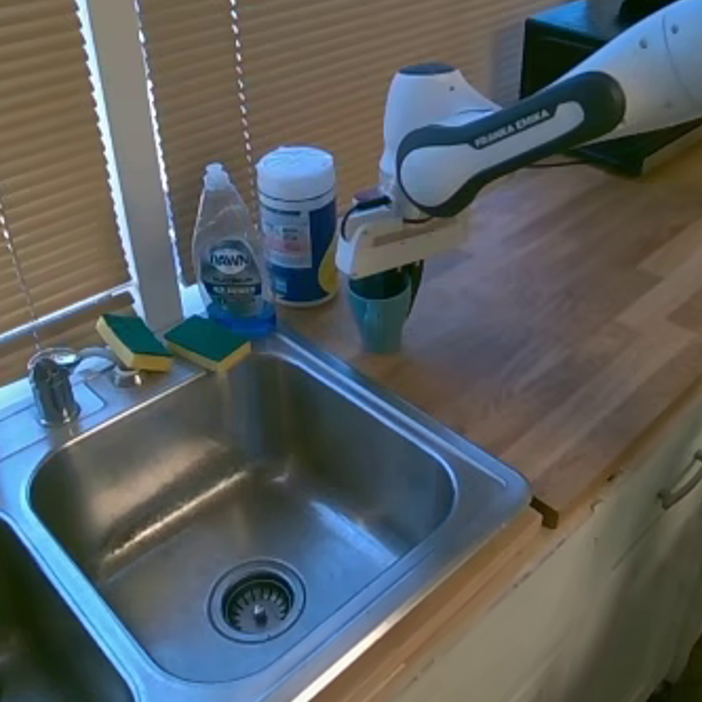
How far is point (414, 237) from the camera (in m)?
1.068
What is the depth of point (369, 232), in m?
1.017
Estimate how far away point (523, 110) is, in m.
0.813
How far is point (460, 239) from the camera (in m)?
1.126
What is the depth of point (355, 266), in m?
1.027
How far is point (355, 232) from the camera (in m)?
1.010
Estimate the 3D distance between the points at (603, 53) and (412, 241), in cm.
36.4
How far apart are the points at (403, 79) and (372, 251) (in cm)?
21.2
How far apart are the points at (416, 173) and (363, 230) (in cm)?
15.2
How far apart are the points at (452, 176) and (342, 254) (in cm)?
22.0
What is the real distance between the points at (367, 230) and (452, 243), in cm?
15.5
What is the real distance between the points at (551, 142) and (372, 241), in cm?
29.3
